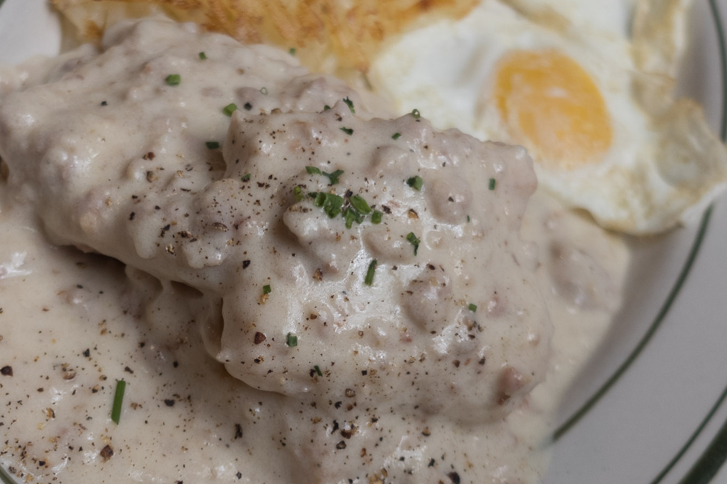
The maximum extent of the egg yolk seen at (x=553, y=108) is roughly 4.2 cm.
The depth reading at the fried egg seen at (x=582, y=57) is 34.6 cm.
